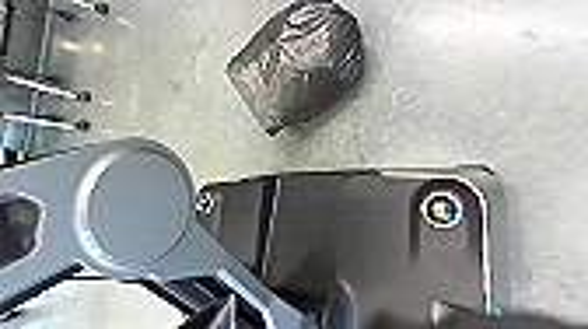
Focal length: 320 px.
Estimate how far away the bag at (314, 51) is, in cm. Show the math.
Real size ≈ 31.6 cm
Endpoints: (247, 98), (356, 23)
Size in the image = sqrt((356 - 247)^2 + (98 - 23)^2) = 132 px
Distance from the camera = focal length * real size / size in the image = 320 * 31.6 / 132 = 76.6 cm
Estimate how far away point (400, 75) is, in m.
0.80
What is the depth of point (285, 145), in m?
0.98
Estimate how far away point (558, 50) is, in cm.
62.7
